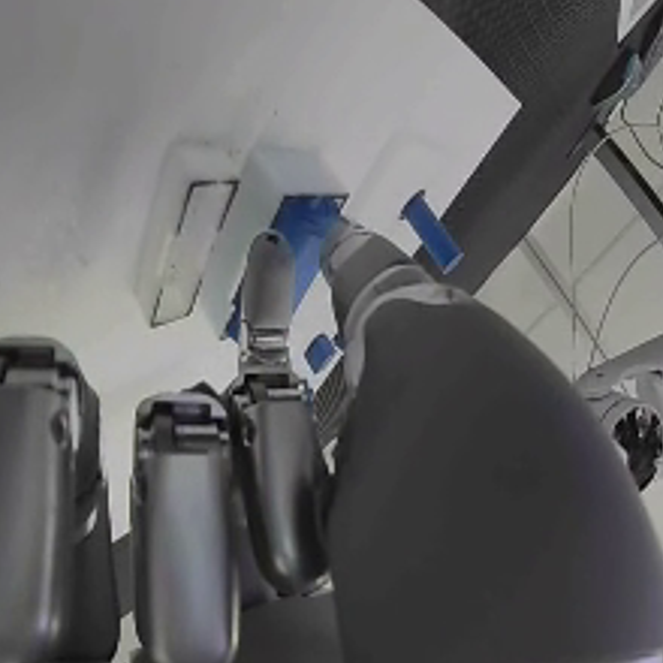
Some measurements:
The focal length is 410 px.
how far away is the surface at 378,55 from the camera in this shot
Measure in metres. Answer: Around 0.143 m
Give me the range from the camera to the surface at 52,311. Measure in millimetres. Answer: Around 112 mm
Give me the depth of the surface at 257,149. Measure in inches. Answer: Around 5.3 in
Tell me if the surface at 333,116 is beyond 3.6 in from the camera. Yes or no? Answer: Yes
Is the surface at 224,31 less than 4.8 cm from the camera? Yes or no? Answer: No
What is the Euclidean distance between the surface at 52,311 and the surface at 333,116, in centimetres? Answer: Around 11.6 cm
